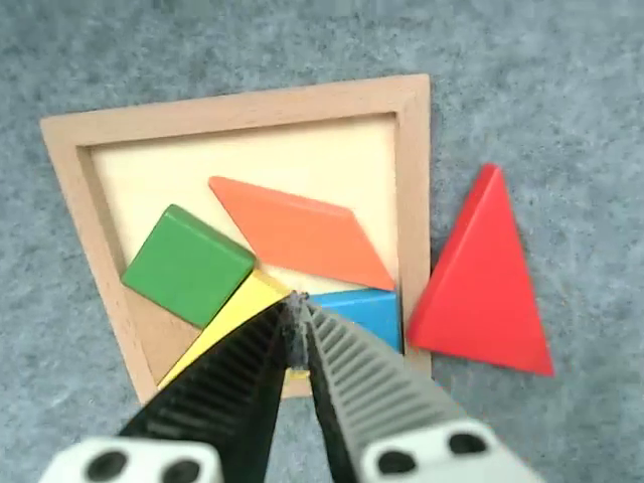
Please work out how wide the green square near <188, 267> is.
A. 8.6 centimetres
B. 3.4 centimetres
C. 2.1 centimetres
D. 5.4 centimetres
B. 3.4 centimetres
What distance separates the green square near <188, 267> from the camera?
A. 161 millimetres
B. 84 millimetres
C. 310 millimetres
A. 161 millimetres
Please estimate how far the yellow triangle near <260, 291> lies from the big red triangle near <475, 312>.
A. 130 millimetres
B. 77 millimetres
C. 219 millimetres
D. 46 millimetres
B. 77 millimetres
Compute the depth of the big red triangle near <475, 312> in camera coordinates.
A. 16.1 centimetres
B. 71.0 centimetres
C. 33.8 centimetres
A. 16.1 centimetres
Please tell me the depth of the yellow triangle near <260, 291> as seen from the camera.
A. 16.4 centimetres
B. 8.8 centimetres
A. 16.4 centimetres
